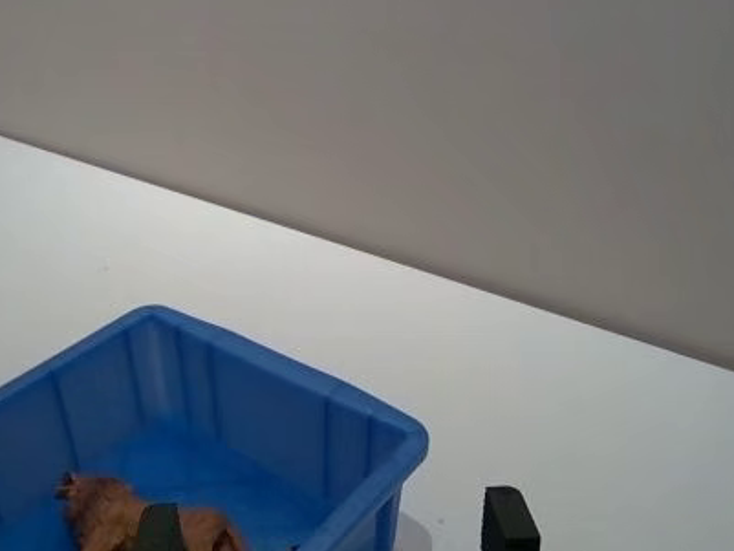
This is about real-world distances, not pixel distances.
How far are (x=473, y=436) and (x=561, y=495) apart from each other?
5.8cm

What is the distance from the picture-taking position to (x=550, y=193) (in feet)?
1.68

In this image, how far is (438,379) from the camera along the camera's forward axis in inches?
17.96

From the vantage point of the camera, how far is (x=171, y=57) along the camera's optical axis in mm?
637

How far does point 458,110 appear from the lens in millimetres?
522

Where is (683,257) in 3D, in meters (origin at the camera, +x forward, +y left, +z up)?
(0.483, -0.204, 0.011)

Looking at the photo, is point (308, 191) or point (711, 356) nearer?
point (711, 356)

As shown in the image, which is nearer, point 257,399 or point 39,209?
point 257,399

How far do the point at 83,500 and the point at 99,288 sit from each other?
0.26 metres

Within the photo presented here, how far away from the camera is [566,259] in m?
0.53

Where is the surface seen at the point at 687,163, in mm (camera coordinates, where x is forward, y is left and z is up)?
(460, -194, 67)

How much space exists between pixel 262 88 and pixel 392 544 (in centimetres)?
40.2

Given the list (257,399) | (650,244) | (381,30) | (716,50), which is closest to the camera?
(257,399)

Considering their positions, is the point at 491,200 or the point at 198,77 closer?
the point at 491,200

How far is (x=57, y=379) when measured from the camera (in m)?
0.33

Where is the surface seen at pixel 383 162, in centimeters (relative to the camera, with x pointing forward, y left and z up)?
(57.1, -1.2, 8.7)

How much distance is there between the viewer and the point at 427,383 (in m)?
0.45

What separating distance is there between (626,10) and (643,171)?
97 millimetres

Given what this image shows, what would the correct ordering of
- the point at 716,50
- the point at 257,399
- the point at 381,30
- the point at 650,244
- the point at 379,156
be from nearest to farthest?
the point at 257,399, the point at 716,50, the point at 650,244, the point at 381,30, the point at 379,156

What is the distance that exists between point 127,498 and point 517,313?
31.2cm

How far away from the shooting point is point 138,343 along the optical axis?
379 mm

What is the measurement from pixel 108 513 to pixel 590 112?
1.219 ft

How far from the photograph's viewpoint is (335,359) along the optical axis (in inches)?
18.60
